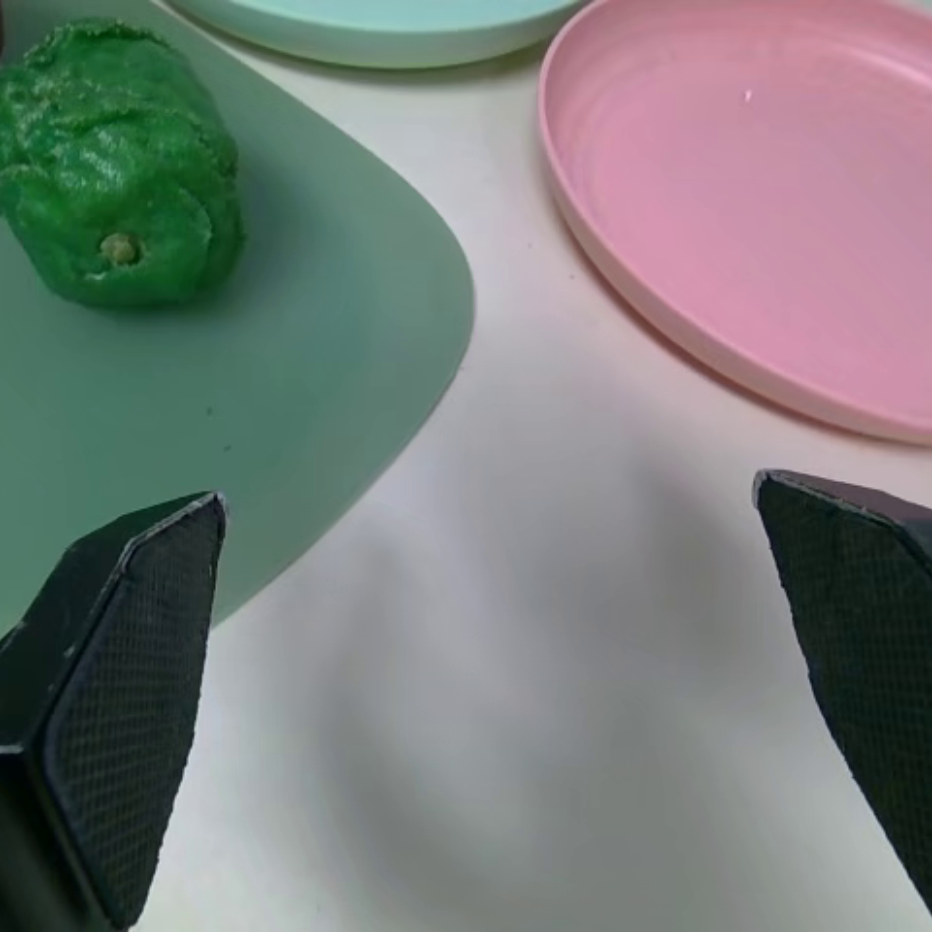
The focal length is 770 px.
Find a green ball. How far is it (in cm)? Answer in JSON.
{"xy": [113, 162], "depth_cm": 15.4}
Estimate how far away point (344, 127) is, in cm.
24.6
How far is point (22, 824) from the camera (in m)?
0.057
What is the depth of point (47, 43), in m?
0.164
